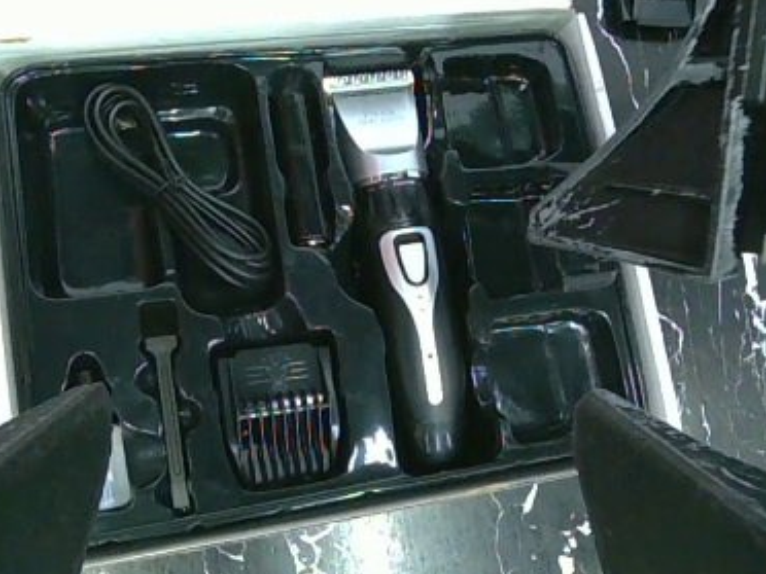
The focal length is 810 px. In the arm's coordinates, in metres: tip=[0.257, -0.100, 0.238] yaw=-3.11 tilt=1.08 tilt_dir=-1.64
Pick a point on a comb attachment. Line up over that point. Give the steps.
Comb attachment: pixel (283, 412)
Spot straight below the gripper: (263, 435)
Offset right in the picture ≈ 0.007 m
Offset up in the picture ≈ 0.010 m
Picture right, in the arm's axes = (cos(yaw), sin(yaw)) = (cos(-3.11), sin(-3.11)) = (-1.000, -0.032)
Picture up, in the arm's axes = (-sin(yaw), cos(yaw)) = (0.032, -1.000)
Move = offset right × picture right + offset up × picture up = 0.007 × (-1.000, -0.032) + 0.010 × (0.032, -1.000) = (-0.007, -0.010) m
Goal = tip + move = (0.257, -0.100) + (-0.007, -0.010) = (0.250, -0.110) m
Length of the move = √((-0.007)² + (-0.010)²) = 0.012 m
Lined up before moving (within 0.02 m)? 0.012 < 0.02, so yes
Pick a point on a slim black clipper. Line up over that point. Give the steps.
Slim black clipper: pixel (400, 293)
Spot straight below the gripper: (263, 435)
Offset right in the picture ≈ 0.056 m
Offset up in the picture ≈ 0.060 m
Picture right, in the arm's axes = (cos(yaw), sin(yaw)) = (cos(-3.11), sin(-3.11)) = (-1.000, -0.032)
Picture up, in the arm's axes = (-sin(yaw), cos(yaw)) = (0.032, -1.000)
Move = offset right × picture right + offset up × picture up = 0.056 × (-1.000, -0.032) + 0.060 × (0.032, -1.000) = (-0.054, -0.062) m
Goal = tip + move = (0.257, -0.100) + (-0.054, -0.062) = (0.203, -0.162) m
Length of the move = √((-0.054)² + (-0.062)²) = 0.082 m
Lined up before moving (within 0.02 m)? 0.082 ≥ 0.02, so no
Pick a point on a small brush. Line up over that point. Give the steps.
Small brush: pixel (165, 426)
Spot straight below the gripper: (263, 435)
Offset right in the picture ≈ -0.038 m
Offset up in the picture ≈ 0.002 m
Picture right, in the arm's axes = (cos(yaw), sin(yaw)) = (cos(-3.11), sin(-3.11)) = (-1.000, -0.032)
Picture up, in the arm's axes = (-sin(yaw), cos(yaw)) = (0.032, -1.000)
Move = offset right × picture right + offset up × picture up = -0.038 × (-1.000, -0.032) + 0.002 × (0.032, -1.000) = (0.038, -0.001) m
Goal = tip + move = (0.257, -0.100) + (0.038, -0.001) = (0.295, -0.101) m
Length of the move = √(0.038² + (-0.001)²) = 0.038 m
Lined up before moving (within 0.02 m)? 0.038 ≥ 0.02, so no
